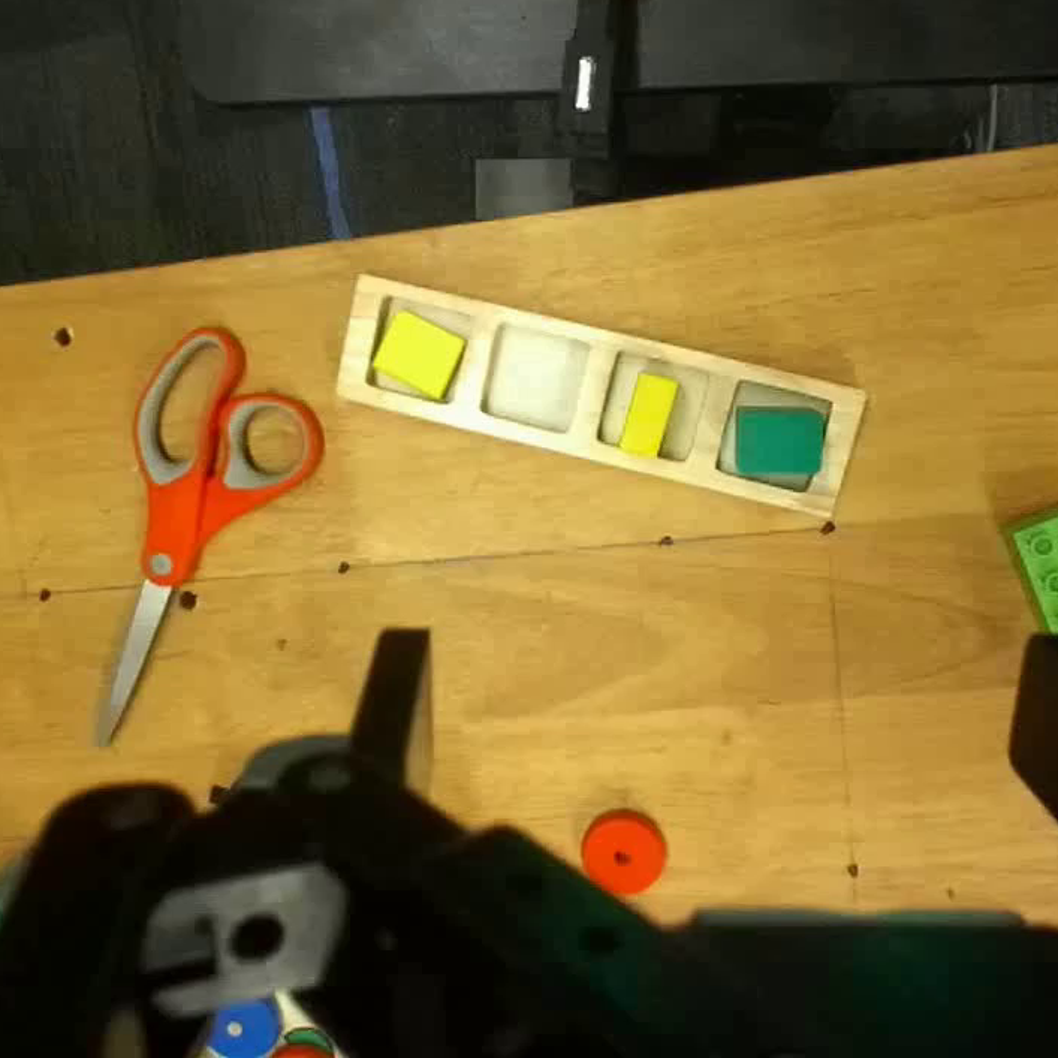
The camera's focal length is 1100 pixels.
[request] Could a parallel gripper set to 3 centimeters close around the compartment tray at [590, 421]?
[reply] no
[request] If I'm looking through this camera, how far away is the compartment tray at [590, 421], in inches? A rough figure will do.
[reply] about 18 inches
